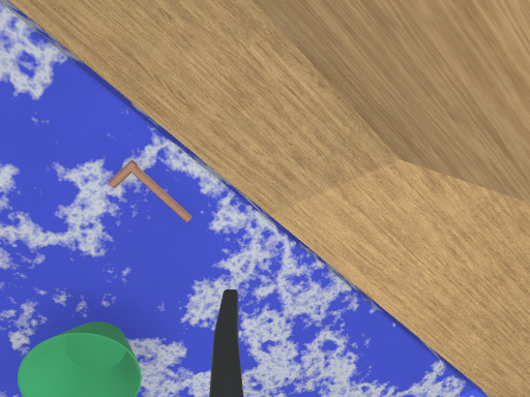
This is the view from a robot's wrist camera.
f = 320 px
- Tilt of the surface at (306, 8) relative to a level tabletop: 90 degrees
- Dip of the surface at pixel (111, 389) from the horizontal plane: 62 degrees
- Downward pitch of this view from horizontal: 70 degrees
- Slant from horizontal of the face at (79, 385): 62 degrees
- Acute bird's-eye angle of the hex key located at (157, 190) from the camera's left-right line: 49 degrees
